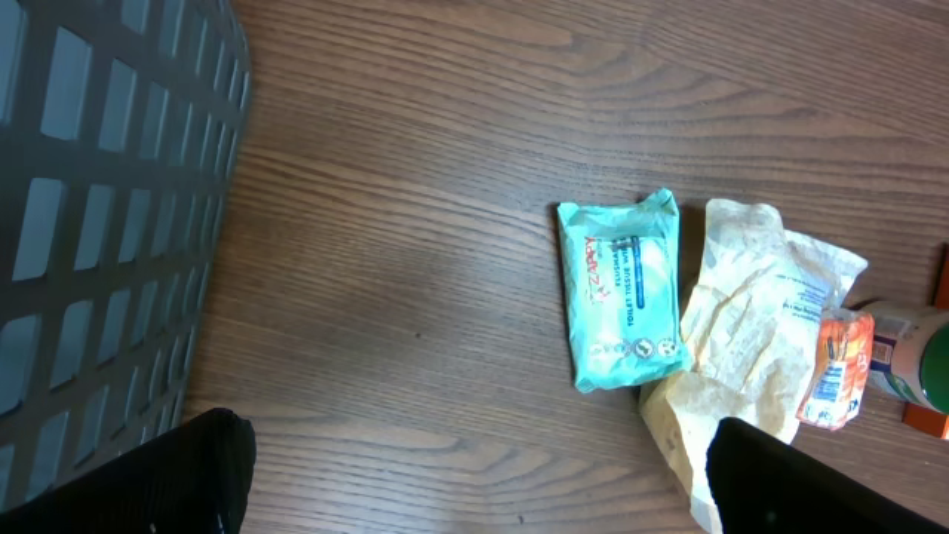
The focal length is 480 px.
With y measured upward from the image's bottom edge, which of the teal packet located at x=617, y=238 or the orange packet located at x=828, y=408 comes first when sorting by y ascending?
the orange packet
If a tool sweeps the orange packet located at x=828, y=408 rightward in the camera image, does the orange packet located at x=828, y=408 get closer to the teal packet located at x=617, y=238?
no
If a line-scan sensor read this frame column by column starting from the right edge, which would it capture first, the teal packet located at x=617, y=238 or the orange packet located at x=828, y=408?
the orange packet
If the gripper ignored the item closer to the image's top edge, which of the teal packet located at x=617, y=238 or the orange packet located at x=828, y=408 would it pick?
the orange packet
